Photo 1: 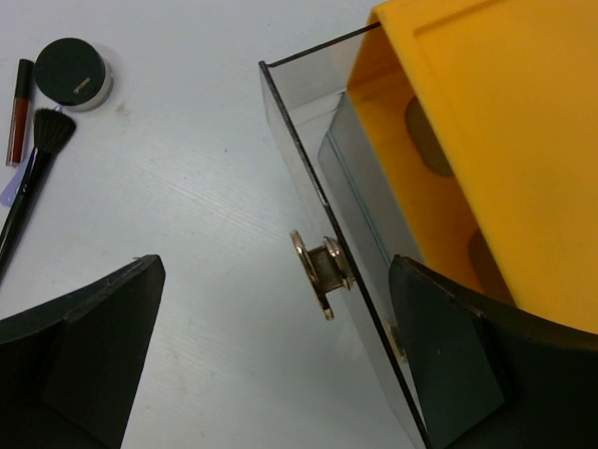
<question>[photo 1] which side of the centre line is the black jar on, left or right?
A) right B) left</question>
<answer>B</answer>
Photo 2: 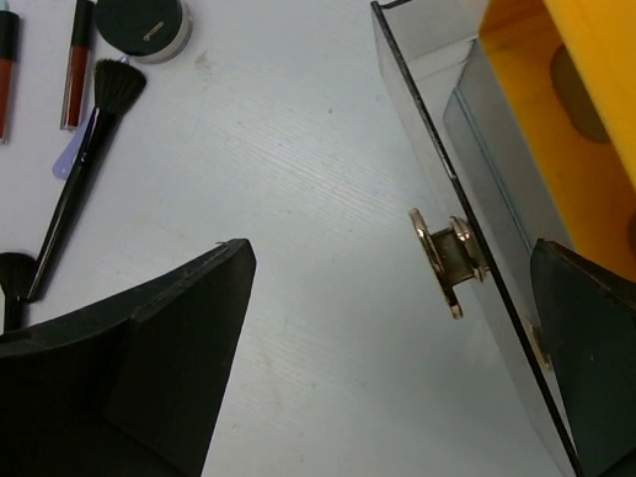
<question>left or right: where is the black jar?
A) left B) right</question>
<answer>A</answer>
